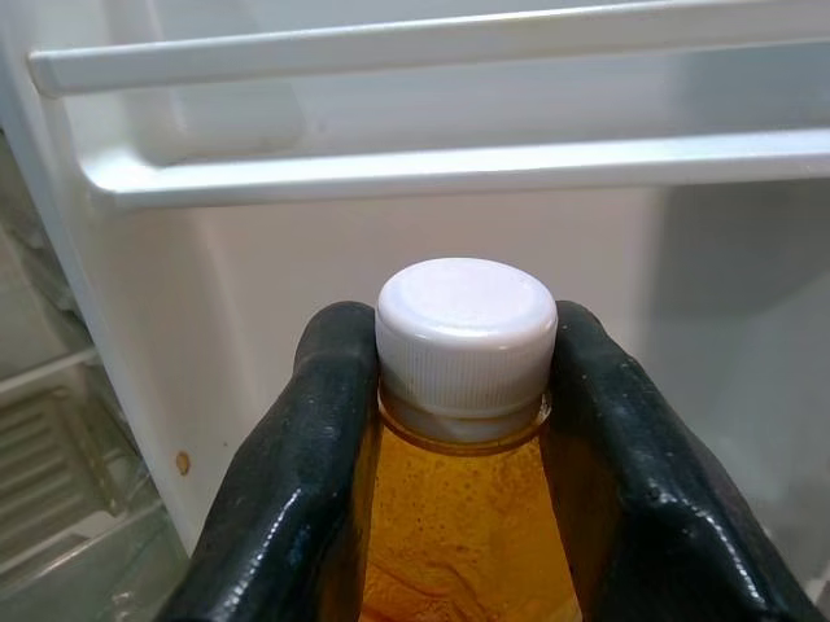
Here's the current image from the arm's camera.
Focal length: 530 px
Tell me how wide the white cap at (466, 324) is. Measure in m. Number only.
0.026
